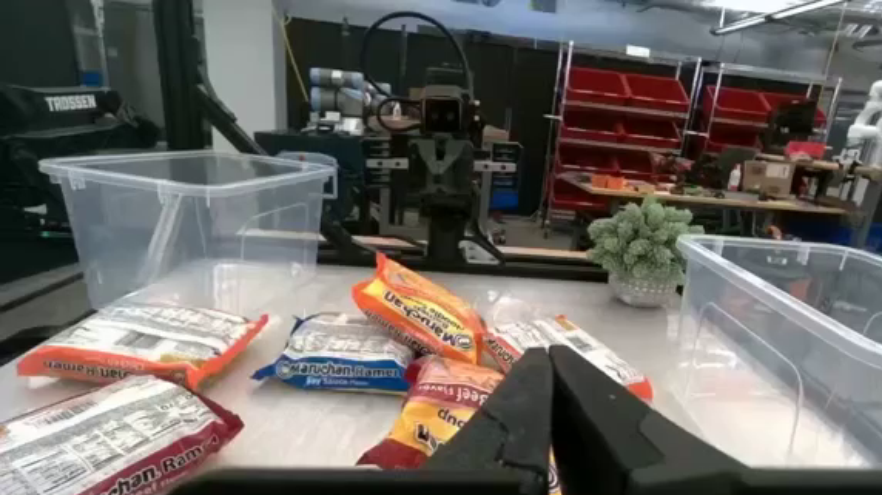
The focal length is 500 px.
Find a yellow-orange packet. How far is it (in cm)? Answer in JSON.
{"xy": [426, 316], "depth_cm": 45.9}
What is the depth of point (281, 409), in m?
0.391
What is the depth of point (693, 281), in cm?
42.8
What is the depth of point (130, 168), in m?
0.549
